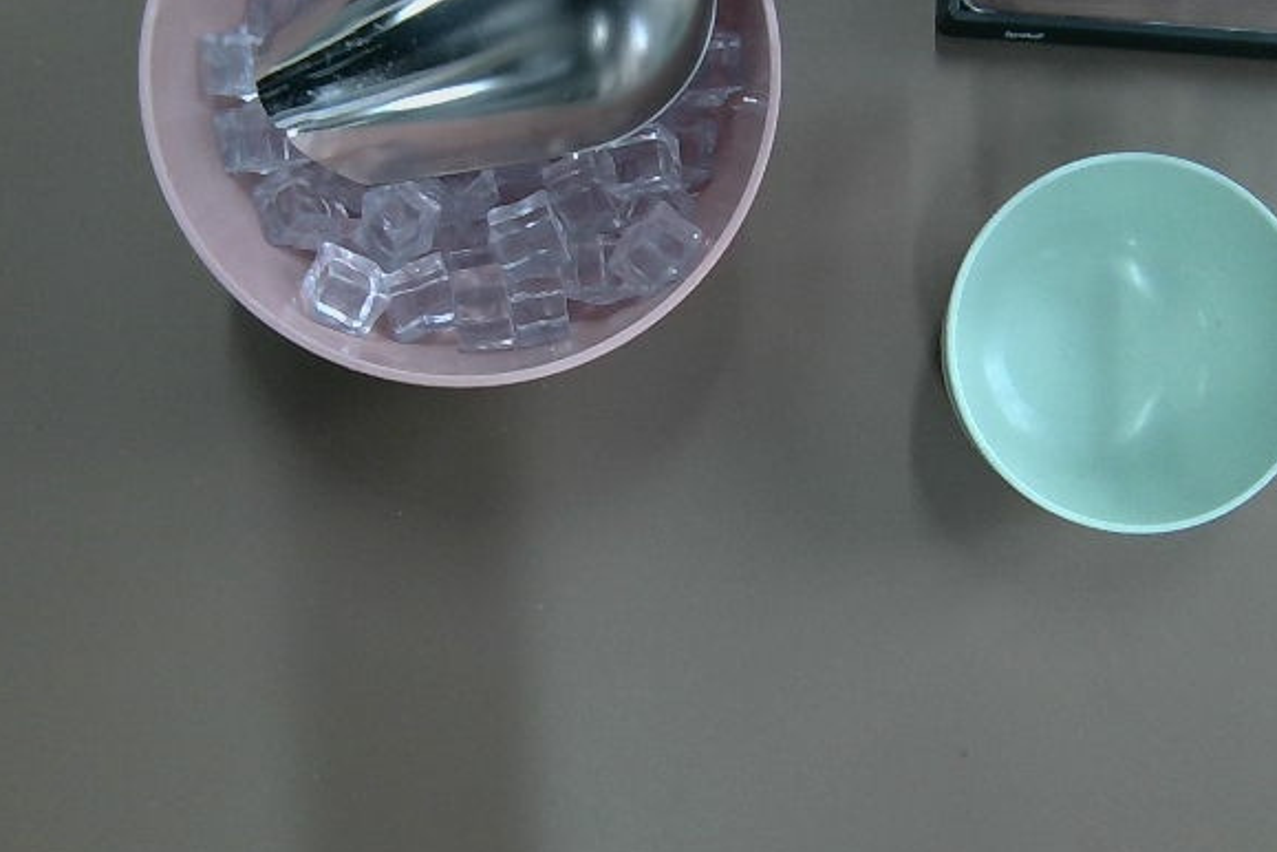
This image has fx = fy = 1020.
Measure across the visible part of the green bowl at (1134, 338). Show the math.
Actual size ≈ 13.5 cm
Edge pixels: (1133, 153), (1133, 533)
Size in pixels = 533 - 153 = 380 px
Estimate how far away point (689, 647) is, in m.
0.405
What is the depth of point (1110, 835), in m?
0.407
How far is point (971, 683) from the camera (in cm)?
40.8
